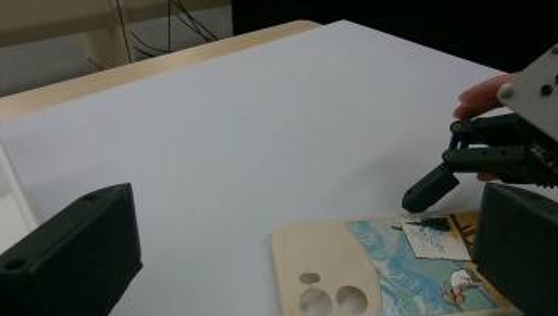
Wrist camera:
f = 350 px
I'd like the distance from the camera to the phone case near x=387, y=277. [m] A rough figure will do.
0.20 metres.
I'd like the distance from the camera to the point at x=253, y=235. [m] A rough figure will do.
0.24 metres.
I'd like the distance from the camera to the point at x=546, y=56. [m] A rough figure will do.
0.16 metres.
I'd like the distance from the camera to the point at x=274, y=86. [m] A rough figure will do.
0.43 metres.
